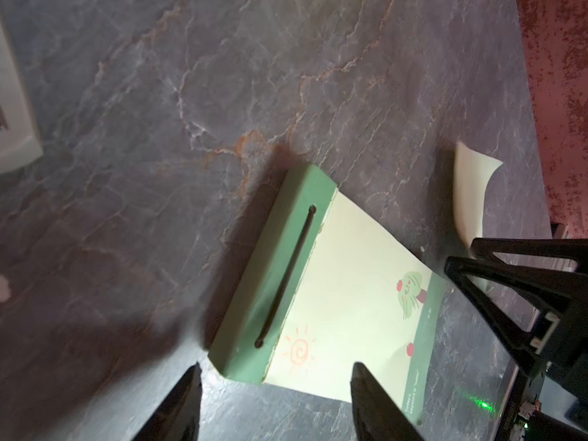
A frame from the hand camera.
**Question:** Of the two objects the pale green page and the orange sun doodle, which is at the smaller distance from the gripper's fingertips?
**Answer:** the orange sun doodle

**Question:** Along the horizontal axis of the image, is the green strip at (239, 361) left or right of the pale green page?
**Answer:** left

